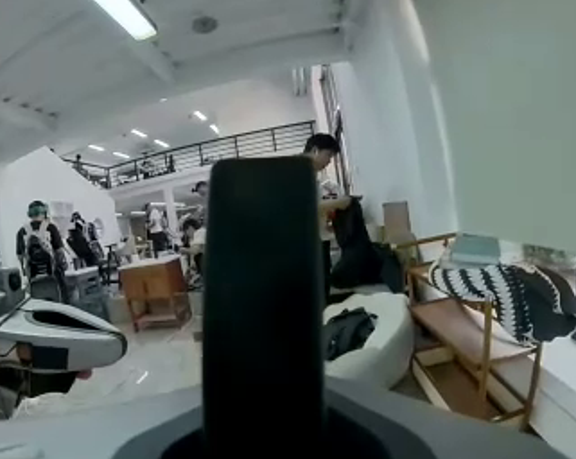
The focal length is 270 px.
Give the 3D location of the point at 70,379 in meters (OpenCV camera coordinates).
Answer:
(-0.195, 0.132, 0.183)

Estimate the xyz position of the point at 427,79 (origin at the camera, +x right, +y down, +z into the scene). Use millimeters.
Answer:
(928, -1011, 1578)

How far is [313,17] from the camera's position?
2305 mm

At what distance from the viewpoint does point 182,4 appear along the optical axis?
181.7cm

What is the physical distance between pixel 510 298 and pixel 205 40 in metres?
3.131

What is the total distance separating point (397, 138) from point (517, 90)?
1.068 metres

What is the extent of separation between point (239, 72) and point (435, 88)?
2.083m

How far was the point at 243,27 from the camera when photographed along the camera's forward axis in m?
2.320

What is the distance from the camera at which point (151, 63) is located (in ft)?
7.670

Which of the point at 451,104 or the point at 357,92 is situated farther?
the point at 357,92

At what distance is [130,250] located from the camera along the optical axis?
3.639 metres

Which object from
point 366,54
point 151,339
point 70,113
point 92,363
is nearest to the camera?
point 92,363

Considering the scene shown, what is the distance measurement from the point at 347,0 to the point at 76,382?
4054mm

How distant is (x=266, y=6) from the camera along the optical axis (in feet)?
6.777

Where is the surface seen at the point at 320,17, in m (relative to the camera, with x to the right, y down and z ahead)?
(0.315, -2.111, 2.309)

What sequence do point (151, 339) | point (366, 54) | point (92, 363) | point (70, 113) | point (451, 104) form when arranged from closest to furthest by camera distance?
point (92, 363), point (451, 104), point (366, 54), point (151, 339), point (70, 113)

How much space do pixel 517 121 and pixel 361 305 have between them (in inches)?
53.38

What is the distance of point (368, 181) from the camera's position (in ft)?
10.077

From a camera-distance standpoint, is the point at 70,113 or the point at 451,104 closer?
the point at 451,104

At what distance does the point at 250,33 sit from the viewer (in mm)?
2425

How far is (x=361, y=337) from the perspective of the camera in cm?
139.6

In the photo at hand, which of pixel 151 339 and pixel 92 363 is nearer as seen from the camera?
pixel 92 363

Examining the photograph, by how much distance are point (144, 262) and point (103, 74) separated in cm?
218.8
